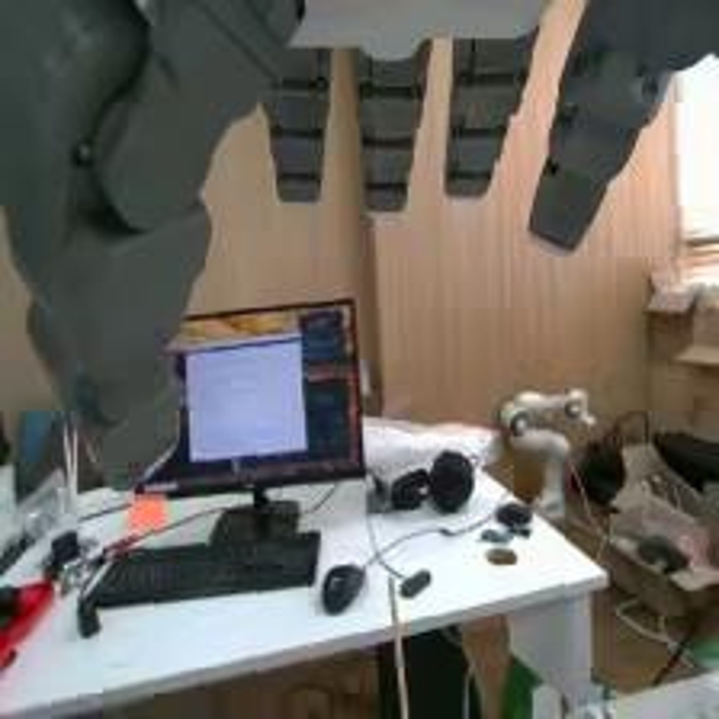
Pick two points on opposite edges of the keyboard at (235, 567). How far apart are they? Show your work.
True size ≈ 41.9 cm
Edges: (105, 580), (316, 560)
Apparent size = √((316 − 105)² + (580 − 560)²) = 212 px
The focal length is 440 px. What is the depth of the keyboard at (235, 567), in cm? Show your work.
Distance from the camera = focal length × true size / apparent size = 440 × 41.9 / 212 = 87.0 cm
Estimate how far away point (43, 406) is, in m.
2.44
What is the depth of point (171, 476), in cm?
100.6
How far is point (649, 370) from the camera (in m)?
2.91
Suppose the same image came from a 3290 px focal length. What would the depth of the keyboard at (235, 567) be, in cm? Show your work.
Distance from the camera = focal length × true size / apparent size = 3290 × 41.9 / 212 = 650.2 cm
